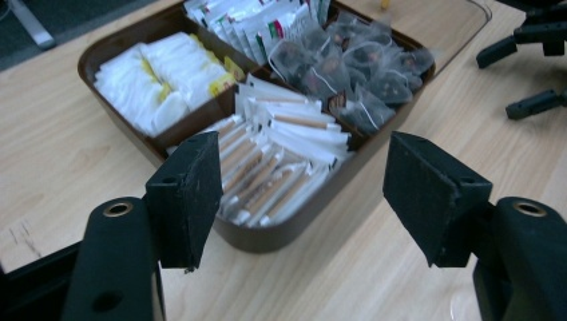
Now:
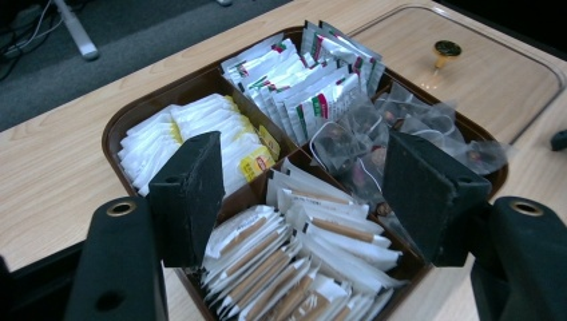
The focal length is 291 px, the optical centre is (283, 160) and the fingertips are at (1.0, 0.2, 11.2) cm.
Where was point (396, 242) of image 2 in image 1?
[346, 127]
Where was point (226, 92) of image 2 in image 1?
[191, 31]
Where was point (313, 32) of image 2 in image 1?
out of view
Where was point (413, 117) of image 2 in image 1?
[358, 35]
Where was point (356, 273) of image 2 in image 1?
[313, 152]
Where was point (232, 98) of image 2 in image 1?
[197, 36]
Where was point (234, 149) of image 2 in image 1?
[203, 75]
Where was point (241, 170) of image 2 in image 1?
[210, 93]
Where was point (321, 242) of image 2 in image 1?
[283, 132]
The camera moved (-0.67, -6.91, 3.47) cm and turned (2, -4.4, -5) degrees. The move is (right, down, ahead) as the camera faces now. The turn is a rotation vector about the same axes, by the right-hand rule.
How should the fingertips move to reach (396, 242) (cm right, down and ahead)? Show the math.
Match in image 1: (346, 127)
Lens distortion: small
With the camera's turn undone = (346, 127) rotated by (-2, 4.4, 5) degrees = (372, 143)
Parallax in y = 143 - 242 = -99 px
Pixels from centre = 143 - 160 = -17 px
Depth = (focal length · move down - pixels from centre · move ahead) / parallax = (291 · (-6.91) - (-17) · 3.47) / (-99) = (-2010.81 - (-58.99)) / (-99) = -1951.82 / (-99) = 19.7 cm
Right of the camera = (x - centre x) · depth / focal length = (396 - 283) · 19.7 / 291 = 7.6 cm
Down from the camera = (y - centre y) · depth / focal length = (242 - 160) · 19.7 / 291 = 5.6 cm
From the fingertips = (right, down, depth) - fingertips = (7.6, 5.6, 19.7) - (1.0, 0.2, 11.2) = (6.6, 5.4, 8.5) cm
Between the fingers? no
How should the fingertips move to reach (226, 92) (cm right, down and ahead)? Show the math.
Match in image 1: (191, 31)
Lens distortion: small
With the camera's turn undone = (191, 31) rotated by (-2, 4.4, 5) degrees = (227, 39)
Parallax in y = 39 - 92 = -53 px
Pixels from centre = 39 - 160 = -121 px
Depth = (focal length · move down - pixels from centre · move ahead) / parallax = (291 · (-6.91) - (-121) · 3.47) / (-53) = (-2010.81 - (-419.87)) / (-53) = -1590.94 / (-53) = 30.0 cm
Right of the camera = (x - centre x) · depth / focal length = (226 - 283) · 30.0 / 291 = -5.9 cm
Down from the camera = (y - centre y) · depth / focal length = (92 - 160) · 30.0 / 291 = -7.0 cm
From the fingertips = (right, down, depth) - fingertips = (-5.9, -7.0, 30.0) - (1.0, 0.2, 11.2) = (-6.9, -7.2, 18.8) cm
Between the fingers? no
